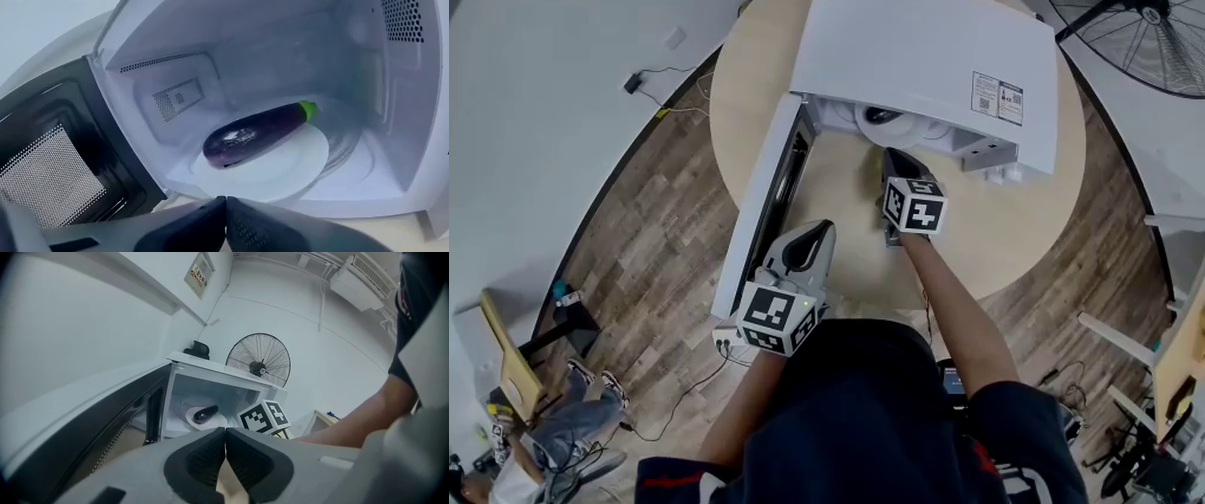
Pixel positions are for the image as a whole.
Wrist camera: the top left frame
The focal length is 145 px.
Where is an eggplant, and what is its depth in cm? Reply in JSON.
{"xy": [252, 137], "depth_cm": 16.6}
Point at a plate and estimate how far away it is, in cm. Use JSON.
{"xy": [296, 167], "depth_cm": 14.6}
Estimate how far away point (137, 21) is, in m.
0.09
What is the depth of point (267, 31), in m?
0.28
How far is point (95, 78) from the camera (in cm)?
14.2
